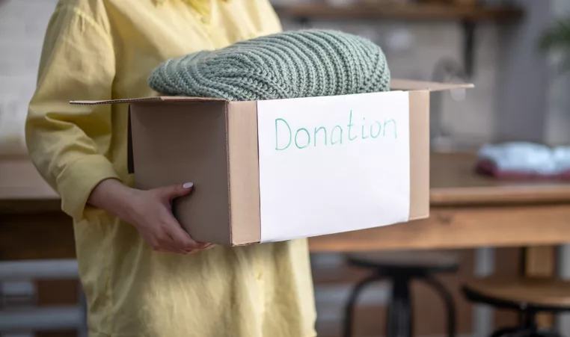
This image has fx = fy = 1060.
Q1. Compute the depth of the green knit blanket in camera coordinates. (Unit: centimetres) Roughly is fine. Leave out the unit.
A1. 183

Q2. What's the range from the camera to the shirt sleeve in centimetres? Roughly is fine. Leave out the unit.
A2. 200

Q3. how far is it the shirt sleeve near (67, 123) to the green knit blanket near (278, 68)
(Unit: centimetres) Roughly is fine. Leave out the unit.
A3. 44

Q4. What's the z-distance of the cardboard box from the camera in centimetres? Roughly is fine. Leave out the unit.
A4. 183

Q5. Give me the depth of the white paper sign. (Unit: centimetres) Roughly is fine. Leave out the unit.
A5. 189

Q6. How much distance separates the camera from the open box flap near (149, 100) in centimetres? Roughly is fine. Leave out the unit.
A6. 172

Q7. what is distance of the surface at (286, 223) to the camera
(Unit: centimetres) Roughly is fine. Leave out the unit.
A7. 184

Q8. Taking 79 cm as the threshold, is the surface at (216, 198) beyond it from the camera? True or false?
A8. True

